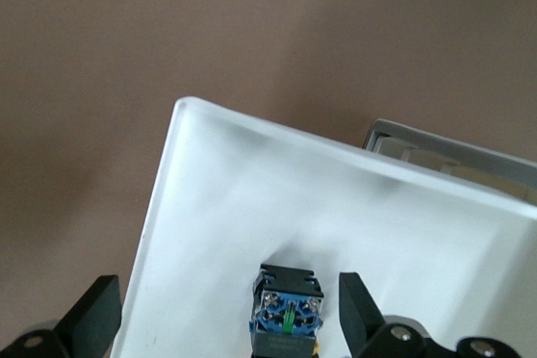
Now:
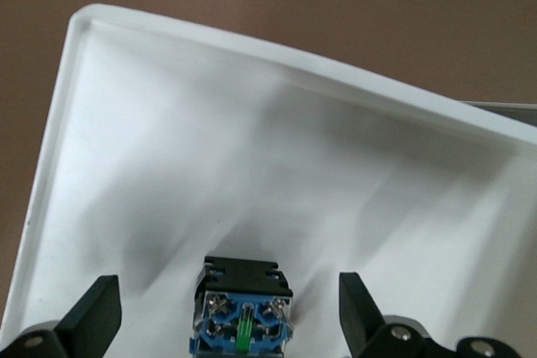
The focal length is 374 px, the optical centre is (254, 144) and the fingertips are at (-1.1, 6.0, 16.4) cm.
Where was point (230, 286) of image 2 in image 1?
[280, 288]
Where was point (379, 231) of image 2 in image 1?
[395, 249]
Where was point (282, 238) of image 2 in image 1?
[318, 253]
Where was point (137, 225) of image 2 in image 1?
[214, 240]
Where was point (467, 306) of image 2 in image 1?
[466, 308]
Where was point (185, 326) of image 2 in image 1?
[246, 313]
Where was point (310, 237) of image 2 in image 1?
[340, 253]
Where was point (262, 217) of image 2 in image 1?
[304, 238]
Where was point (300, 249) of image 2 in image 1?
[332, 262]
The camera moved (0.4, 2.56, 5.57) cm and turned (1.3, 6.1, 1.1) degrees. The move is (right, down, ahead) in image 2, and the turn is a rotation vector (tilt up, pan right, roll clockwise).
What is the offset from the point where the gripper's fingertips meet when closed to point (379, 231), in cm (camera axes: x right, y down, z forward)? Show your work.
Match in image 1: (395, 249)
Lens distortion: small
Corrected for the turn = (395, 249) rotated by (-1.3, -6.1, -1.1) degrees = (354, 252)
Shift in x = 354 - 379 = -25 px
Pixels from centre = 354 - 254 = 100 px
Depth = (focal length * move right - pixels from centre * move ahead) / shift = (374 * 0.4 - 100 * 5.57) / (-25) = (149.6 - 557) / (-25) = -407.4 / (-25) = 16.3 cm
Right of the camera = (x - centre x) * depth / focal length = (379 - 254) * 16.3 / 374 = 5.4 cm
Down from the camera = (y - centre y) * depth / focal length = (231 - 144) * 16.3 / 374 = 3.8 cm
Offset = (right, down, depth) - fingertips = (5.4, 3.8, 16.3) - (-1.1, 6.0, 16.4) = (6.5, -2.2, -0.1) cm
Would closing now pinch that exact spot? no
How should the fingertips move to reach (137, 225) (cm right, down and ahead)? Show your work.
Match in image 1: (214, 240)
Lens distortion: small
Corrected for the turn = (214, 240) rotated by (-1.3, -6.1, -1.1) degrees = (175, 252)
Shift in x = 175 - 137 = 38 px
Pixels from centre = 175 - 254 = -79 px
Depth = (focal length * move right - pixels from centre * move ahead) / shift = (374 * 0.4 - (-79) * 5.57) / 38 = (149.6 - (-440.03)) / 38 = 589.63 / 38 = 15.5 cm
Right of the camera = (x - centre x) * depth / focal length = (137 - 254) * 15.5 / 374 = -4.8 cm
Down from the camera = (y - centre y) * depth / focal length = (225 - 144) * 15.5 / 374 = 3.4 cm
Offset = (right, down, depth) - fingertips = (-4.8, 3.4, 15.5) - (-1.1, 6.0, 16.4) = (-3.7, -2.6, -0.9) cm
Would closing now pinch that exact spot? no
